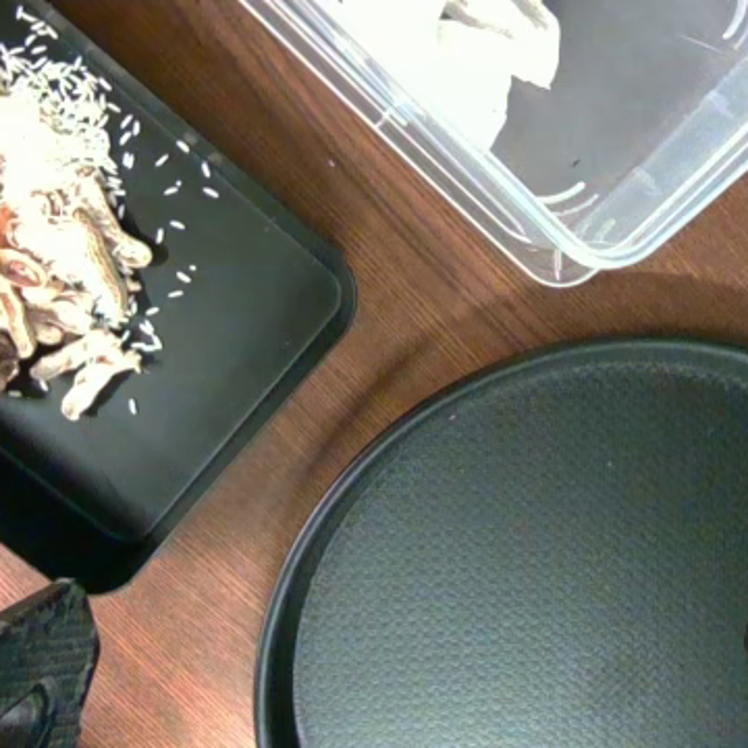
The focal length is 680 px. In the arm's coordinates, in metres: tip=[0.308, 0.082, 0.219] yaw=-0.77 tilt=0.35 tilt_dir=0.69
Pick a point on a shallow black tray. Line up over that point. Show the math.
Shallow black tray: at (82, 489)
Going straight down, the gripper lands at: (407, 395)
Gap right in the image ~ -0.154 m
Gap up in the image ~ -0.046 m
Image right, in the arm's axes = (cos(yaw), sin(yaw)) = (cos(-0.77), sin(-0.77)) = (0.718, -0.696)
Image up, in the arm's axes = (-sin(yaw), cos(yaw)) = (0.696, 0.718)
Move = gap right * image right + gap up * image up = -0.154 * (0.718, -0.696) + (-0.046) * (0.696, 0.718) = (-0.143, 0.074) m
Target = tip + move = (0.308, 0.082) + (-0.143, 0.074) = (0.165, 0.156) m
Length of the move = sqrt((-0.143)**2 + 0.074**2) = 0.161 m
Lined up to begin with (within 0.02 m)? 0.161 >= 0.02, so no
